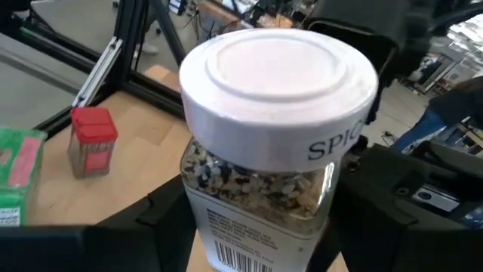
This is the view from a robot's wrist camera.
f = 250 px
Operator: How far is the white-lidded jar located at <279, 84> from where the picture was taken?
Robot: Approximately 2 inches
